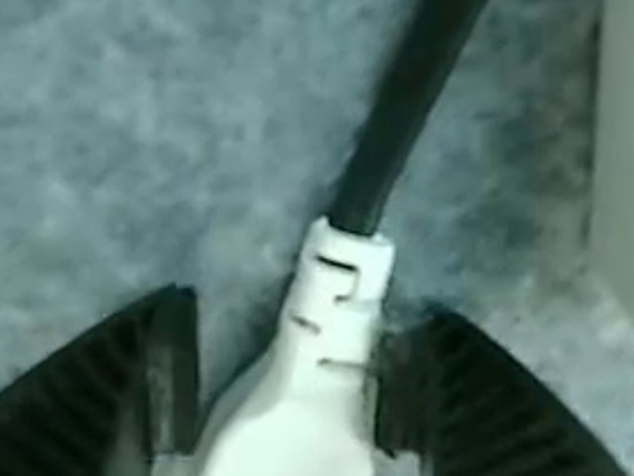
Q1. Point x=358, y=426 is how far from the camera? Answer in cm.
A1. Approx. 11.4 cm.

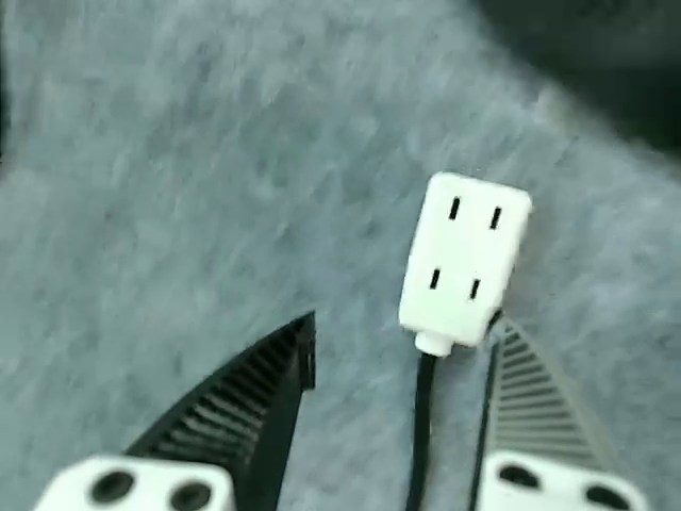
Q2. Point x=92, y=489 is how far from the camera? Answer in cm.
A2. Approx. 7.1 cm.

